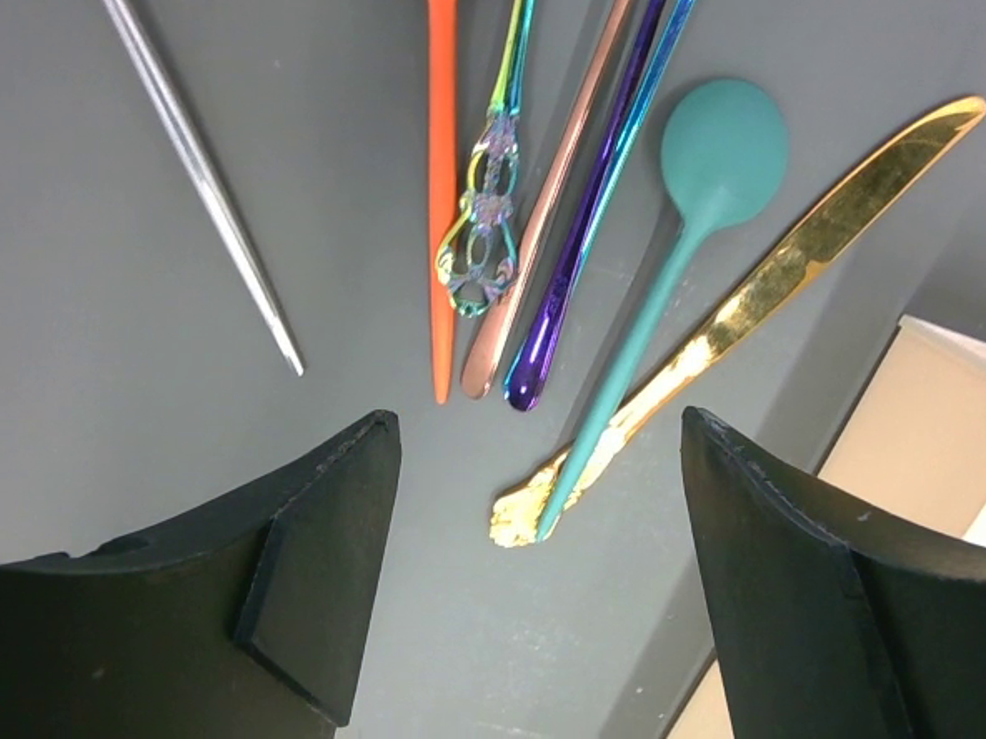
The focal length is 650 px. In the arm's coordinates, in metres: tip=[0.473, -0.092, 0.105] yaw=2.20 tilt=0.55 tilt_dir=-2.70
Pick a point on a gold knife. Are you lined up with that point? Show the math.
Gold knife: at (791, 258)
Where the gripper would land: (515, 325)
Gap right in the image ~ 0.096 m
Gap up in the image ~ 0.019 m
Image right, in the arm's axes = (cos(yaw), sin(yaw)) = (cos(2.20), sin(2.20)) = (-0.589, 0.808)
Image up, in the arm's axes = (-sin(yaw), cos(yaw)) = (-0.808, -0.589)
Move = gap right * image right + gap up * image up = 0.096 * (-0.589, 0.808) + 0.019 * (-0.808, -0.589) = (-0.072, 0.066) m
Goal = tip + move = (0.473, -0.092) + (-0.072, 0.066) = (0.401, -0.026) m
Distance to move = sqrt((-0.072)**2 + 0.066**2) = 0.098 m
Lined up (within 0.02 m)? 0.098 >= 0.02, so no
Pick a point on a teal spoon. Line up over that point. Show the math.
Teal spoon: at (708, 190)
Where the gripper would land: (515, 325)
Gap right in the image ~ 0.060 m
Gap up in the image ~ 0.044 m
Image right, in the arm's axes = (cos(yaw), sin(yaw)) = (cos(2.20), sin(2.20)) = (-0.589, 0.808)
Image up, in the arm's axes = (-sin(yaw), cos(yaw)) = (-0.808, -0.589)
Move = gap right * image right + gap up * image up = 0.060 * (-0.589, 0.808) + 0.044 * (-0.808, -0.589) = (-0.071, 0.023) m
Goal = tip + move = (0.473, -0.092) + (-0.071, 0.023) = (0.402, -0.069) m
Distance to move = sqrt((-0.071)**2 + 0.023**2) = 0.075 m
Lined up already (within 0.02 m)? 0.075 >= 0.02, so no
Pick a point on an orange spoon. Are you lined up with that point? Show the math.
Orange spoon: at (443, 140)
Where the gripper would land: (515, 325)
Gap right in the image ~ -0.021 m
Gap up in the image ~ 0.060 m
Image right, in the arm's axes = (cos(yaw), sin(yaw)) = (cos(2.20), sin(2.20)) = (-0.589, 0.808)
Image up, in the arm's axes = (-sin(yaw), cos(yaw)) = (-0.808, -0.589)
Move = gap right * image right + gap up * image up = -0.021 * (-0.589, 0.808) + 0.060 * (-0.808, -0.589) = (-0.036, -0.052) m
Goal = tip + move = (0.473, -0.092) + (-0.036, -0.052) = (0.437, -0.144) m
Distance to move = sqrt((-0.036)**2 + (-0.052)**2) = 0.063 m
Lined up (within 0.02 m)? 0.063 >= 0.02, so no
